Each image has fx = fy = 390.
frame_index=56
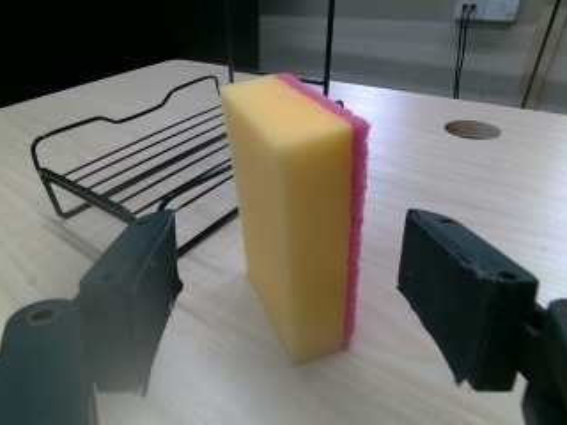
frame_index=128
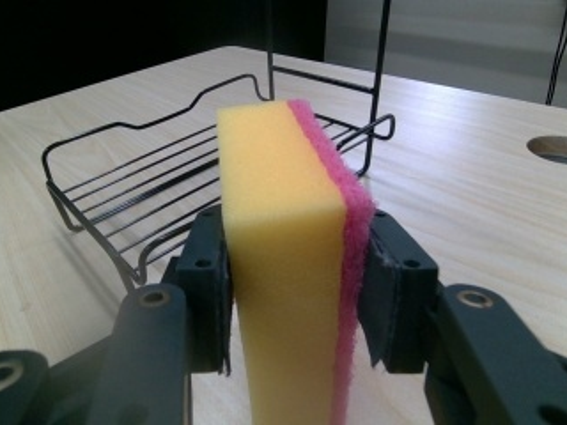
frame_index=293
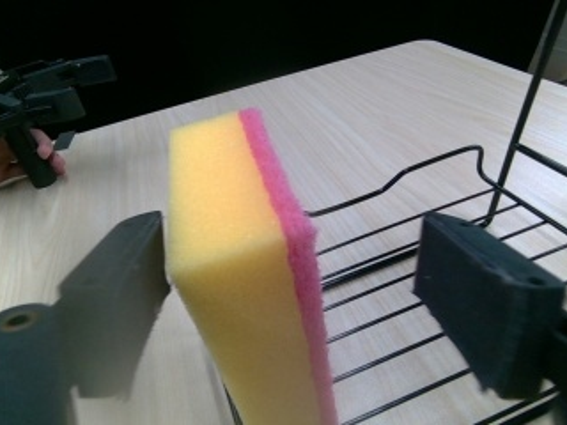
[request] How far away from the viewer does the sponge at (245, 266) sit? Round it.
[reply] 6 centimetres
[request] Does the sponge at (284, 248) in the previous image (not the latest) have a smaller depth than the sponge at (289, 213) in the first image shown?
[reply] yes
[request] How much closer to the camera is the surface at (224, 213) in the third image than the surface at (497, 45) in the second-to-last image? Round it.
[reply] 116 centimetres
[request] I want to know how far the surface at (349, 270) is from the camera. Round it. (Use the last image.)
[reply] 25 centimetres
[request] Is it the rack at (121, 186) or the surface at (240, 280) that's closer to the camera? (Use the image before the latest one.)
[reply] the surface at (240, 280)
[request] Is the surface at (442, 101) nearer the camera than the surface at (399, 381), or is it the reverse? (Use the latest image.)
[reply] the surface at (399, 381)
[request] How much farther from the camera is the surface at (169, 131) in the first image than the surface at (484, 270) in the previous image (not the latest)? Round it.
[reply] 19 centimetres
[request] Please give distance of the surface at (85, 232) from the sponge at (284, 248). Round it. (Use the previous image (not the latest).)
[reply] 23 centimetres
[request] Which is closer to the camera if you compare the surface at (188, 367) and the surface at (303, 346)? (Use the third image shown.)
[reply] the surface at (303, 346)
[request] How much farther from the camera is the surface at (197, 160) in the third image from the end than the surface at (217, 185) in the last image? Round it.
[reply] 27 centimetres
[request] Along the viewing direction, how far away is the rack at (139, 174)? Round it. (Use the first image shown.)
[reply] 33 centimetres
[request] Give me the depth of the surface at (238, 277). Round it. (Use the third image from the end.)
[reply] 22 centimetres
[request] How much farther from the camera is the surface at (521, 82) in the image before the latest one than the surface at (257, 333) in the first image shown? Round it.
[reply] 104 centimetres
